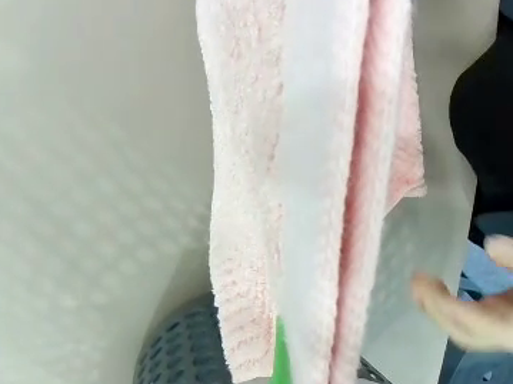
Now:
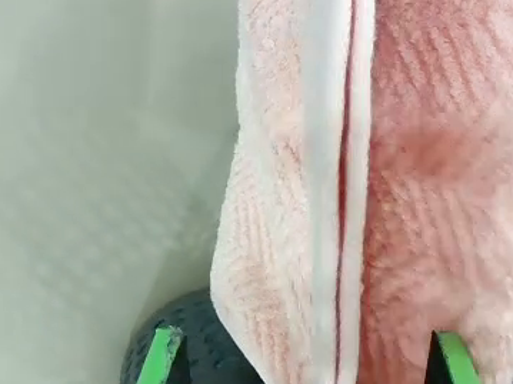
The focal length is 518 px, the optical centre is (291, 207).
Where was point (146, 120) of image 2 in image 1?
[163, 111]
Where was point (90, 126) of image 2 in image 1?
[104, 116]
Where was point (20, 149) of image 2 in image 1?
[30, 140]
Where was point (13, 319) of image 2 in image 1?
[21, 316]
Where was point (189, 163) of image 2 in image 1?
[208, 157]
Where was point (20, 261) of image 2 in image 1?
[29, 258]
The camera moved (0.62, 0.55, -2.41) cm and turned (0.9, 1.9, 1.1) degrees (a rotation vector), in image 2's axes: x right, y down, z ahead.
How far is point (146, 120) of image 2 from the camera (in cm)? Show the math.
In image 1: (163, 111)
Lens distortion: too large to triangulate
Depth by eye ≈ 43.2 cm
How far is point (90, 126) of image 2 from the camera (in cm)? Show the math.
In image 1: (104, 116)
Lens distortion: too large to triangulate
Depth by eye ≈ 41.8 cm
